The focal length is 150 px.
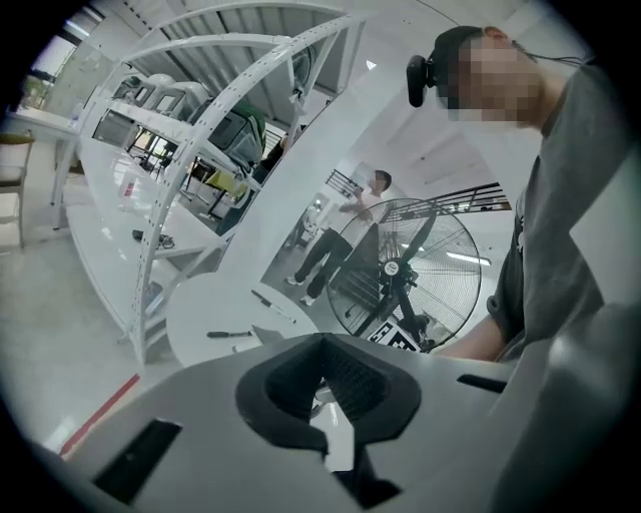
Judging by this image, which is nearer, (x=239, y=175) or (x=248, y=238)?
(x=239, y=175)

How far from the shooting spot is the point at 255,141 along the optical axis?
0.52m

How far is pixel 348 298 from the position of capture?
86.0cm

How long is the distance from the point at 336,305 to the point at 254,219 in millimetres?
654

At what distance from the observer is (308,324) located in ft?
1.91

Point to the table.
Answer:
(206, 300)

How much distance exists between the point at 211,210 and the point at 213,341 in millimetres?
2583

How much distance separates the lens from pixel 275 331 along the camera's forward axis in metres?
0.42

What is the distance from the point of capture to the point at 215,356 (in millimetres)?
242

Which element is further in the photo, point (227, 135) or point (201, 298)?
point (227, 135)

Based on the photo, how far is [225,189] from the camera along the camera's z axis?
199.4 cm

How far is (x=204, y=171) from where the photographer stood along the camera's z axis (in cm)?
211.2

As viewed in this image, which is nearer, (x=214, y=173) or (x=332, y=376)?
(x=332, y=376)

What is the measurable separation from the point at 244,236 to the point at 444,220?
3.284 ft

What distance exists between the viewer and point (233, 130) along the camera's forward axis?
41.7 cm

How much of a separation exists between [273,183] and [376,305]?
33.13 inches

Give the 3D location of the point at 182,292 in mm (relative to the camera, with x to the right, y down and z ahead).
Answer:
(-362, 91, 313)

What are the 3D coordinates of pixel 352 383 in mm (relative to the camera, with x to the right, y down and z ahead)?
(18, 70, 69)
